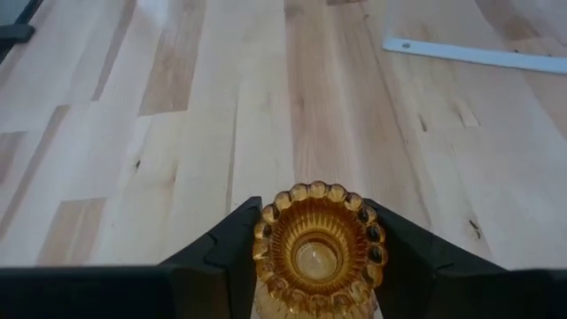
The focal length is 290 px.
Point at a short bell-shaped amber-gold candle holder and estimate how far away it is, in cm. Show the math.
Location: (320, 252)
Edges: (253, 250), (385, 250)
Apparent size = 385 - 253 = 132 px
Physical size ~ 3.7 cm
Distance from the camera = focal length * physical size / apparent size = 290 * 3.7 / 132 = 8.1 cm
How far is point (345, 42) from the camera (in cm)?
25.9
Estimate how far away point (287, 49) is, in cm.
26.5
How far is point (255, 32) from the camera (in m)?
0.284
